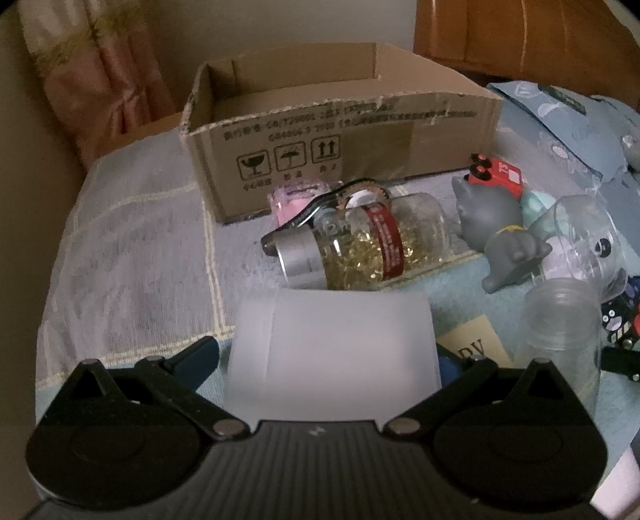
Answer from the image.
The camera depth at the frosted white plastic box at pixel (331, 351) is 4.5 inches.
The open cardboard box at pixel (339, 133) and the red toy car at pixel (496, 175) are 5.2 inches apart.
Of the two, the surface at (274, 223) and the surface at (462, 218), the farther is the surface at (274, 223).
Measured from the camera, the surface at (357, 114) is 6.7 inches away.
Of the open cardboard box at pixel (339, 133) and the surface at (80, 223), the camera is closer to the open cardboard box at pixel (339, 133).
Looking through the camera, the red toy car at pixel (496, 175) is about 7.8 inches away.
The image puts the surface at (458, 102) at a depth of 7.0 inches.
